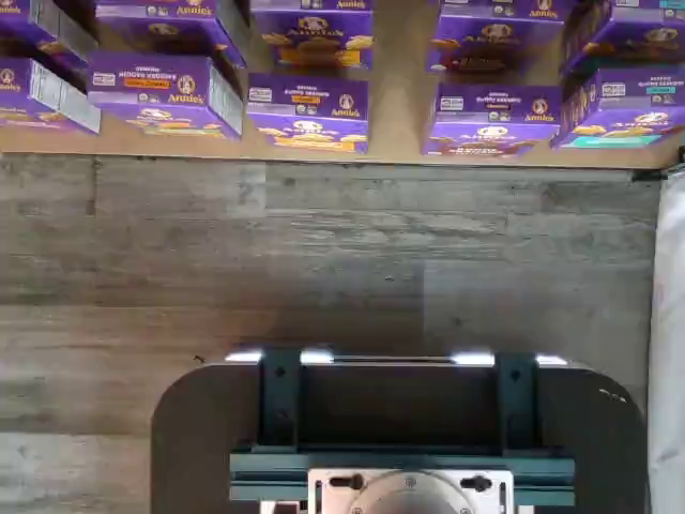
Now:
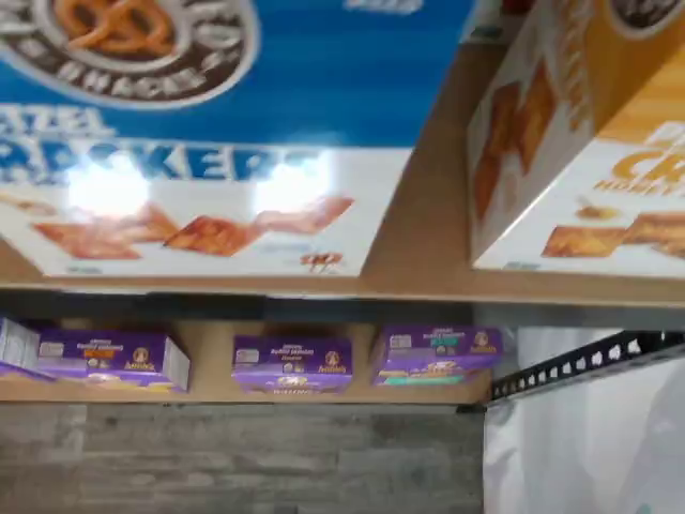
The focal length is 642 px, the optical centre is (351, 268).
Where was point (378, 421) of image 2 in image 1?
[549, 186]
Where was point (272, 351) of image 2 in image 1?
[477, 99]
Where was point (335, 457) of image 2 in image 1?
[505, 220]
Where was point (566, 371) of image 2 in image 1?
out of view
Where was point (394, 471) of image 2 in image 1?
[563, 235]
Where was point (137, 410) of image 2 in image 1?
[313, 171]
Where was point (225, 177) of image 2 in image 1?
out of view
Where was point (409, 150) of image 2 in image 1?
out of view
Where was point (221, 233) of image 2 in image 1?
out of view
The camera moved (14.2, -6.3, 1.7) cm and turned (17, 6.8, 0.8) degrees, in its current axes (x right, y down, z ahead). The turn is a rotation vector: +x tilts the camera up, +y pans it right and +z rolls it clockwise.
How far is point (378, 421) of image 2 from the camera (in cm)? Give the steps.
Match in image 1: (549, 186)
Lens distortion: small
Corrected for the turn = (549, 186) rotated by (-17, -6.8, -0.8) degrees = (469, 376)
Disparity in x = 469 − 378 = 91 px
Pixels from centre = 469 − 351 = 118 px
Depth = (focal length × move right − pixels from centre × move ahead) ÷ disparity = (642 × 14.2 − 118 × 1.7) ÷ 91 = (9116.4 − 200.6) ÷ 91 = 8915.8 ÷ 91 = 98.0 cm
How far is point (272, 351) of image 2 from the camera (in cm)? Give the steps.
Match in image 1: (477, 99)
Lens distortion: small
Corrected for the turn = (477, 99) rotated by (-17, -6.8, -0.8) degrees = (395, 293)
Disparity in x = 395 − 272 = 123 px
Pixels from centre = 395 − 351 = 44 px
Depth = (focal length × move right − pixels from centre × move ahead) ÷ disparity = (642 × 14.2 − 44 × 1.7) ÷ 123 = (9116.4 − 74.8) ÷ 123 = 9041.6 ÷ 123 = 73.5 cm
